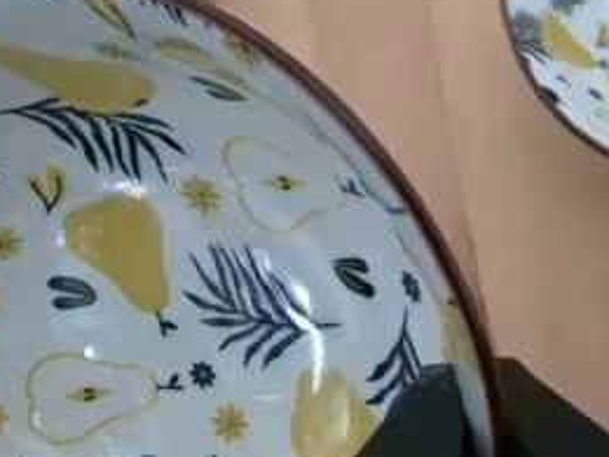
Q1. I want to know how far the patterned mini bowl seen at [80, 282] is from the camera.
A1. Close to 15 centimeters.

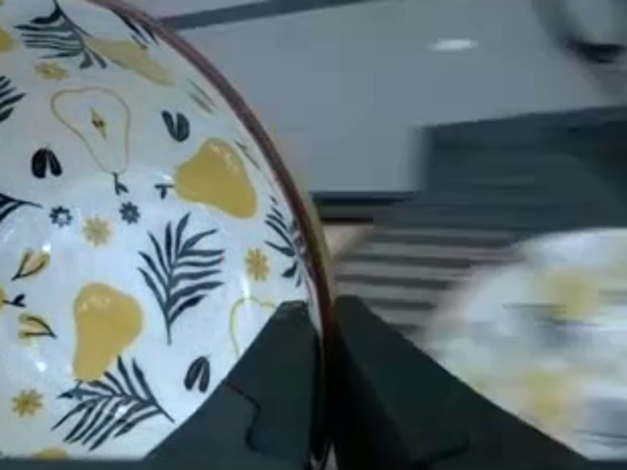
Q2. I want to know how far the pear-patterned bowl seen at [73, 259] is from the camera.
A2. Close to 16 centimeters.

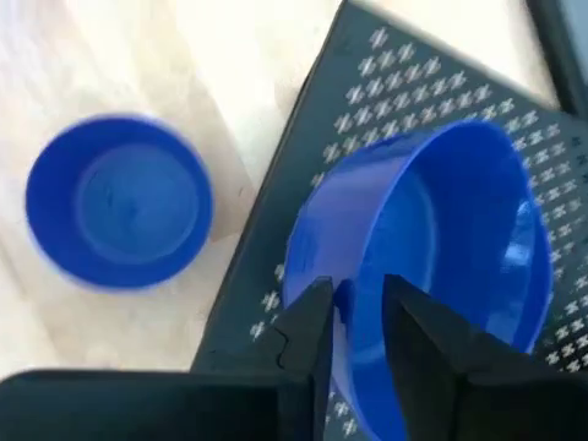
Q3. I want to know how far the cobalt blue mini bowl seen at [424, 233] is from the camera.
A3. Close to 17 centimeters.

